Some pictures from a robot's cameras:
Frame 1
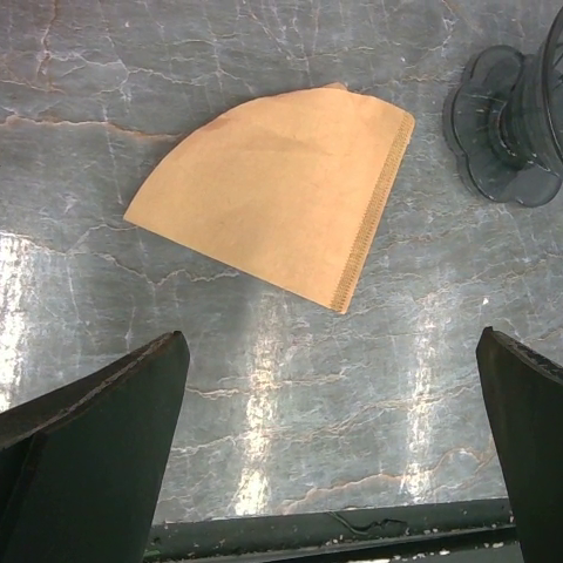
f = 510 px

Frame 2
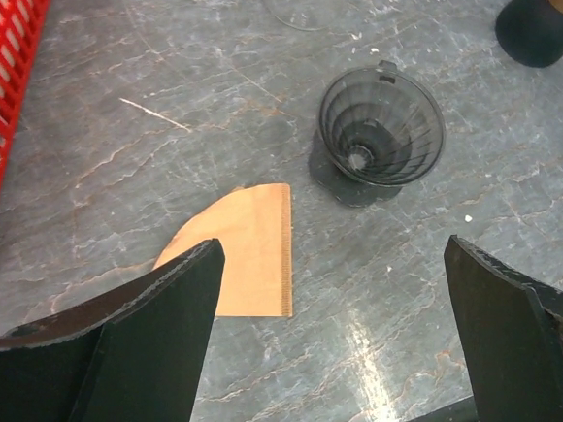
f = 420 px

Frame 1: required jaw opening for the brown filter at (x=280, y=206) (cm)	11
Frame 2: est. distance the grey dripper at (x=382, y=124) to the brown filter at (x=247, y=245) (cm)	16
